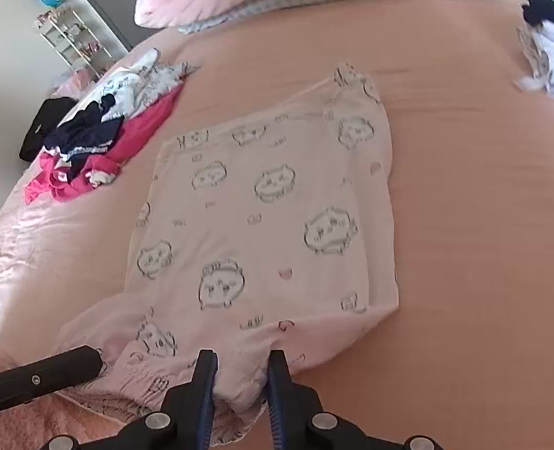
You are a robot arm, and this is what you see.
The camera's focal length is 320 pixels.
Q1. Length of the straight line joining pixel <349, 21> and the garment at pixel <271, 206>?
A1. 479mm

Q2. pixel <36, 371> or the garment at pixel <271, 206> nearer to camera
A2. Pixel <36, 371>

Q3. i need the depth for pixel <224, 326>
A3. 196mm

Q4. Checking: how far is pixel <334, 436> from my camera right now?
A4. 66mm

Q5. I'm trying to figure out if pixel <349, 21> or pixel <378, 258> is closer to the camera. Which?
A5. Pixel <378, 258>

